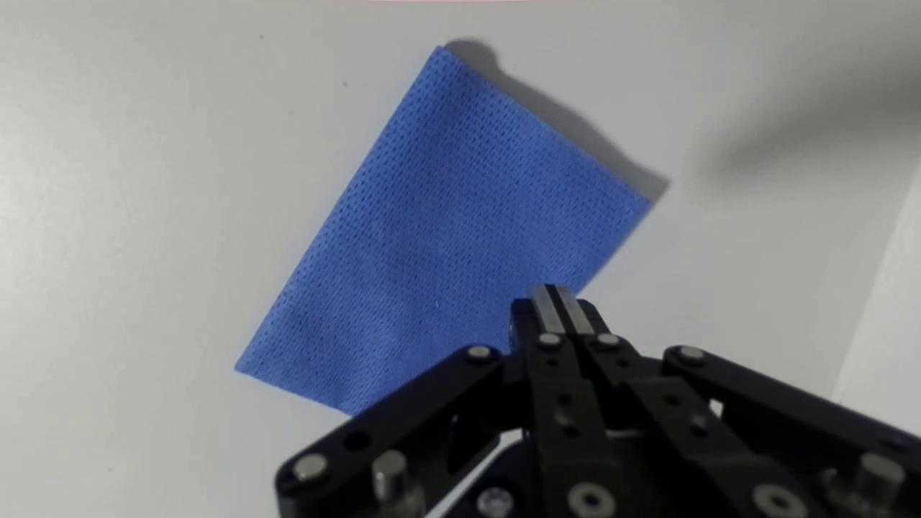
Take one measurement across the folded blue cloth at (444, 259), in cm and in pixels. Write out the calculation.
True size ≈ 19.8 cm
Edge pixels: (334, 408), (561, 104)
Apparent size = √((561 - 334)² + (408 - 104)²) = 379 px
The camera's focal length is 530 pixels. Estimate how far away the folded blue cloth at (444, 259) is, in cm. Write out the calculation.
Distance from the camera = focal length × true size / apparent size = 530 × 19.8 / 379 = 27.7 cm
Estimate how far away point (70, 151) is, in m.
0.225
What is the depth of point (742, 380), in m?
0.117
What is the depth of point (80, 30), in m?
0.209
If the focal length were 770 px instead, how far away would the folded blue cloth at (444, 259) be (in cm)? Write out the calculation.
Distance from the camera = focal length × true size / apparent size = 770 × 19.8 / 379 = 40.2 cm
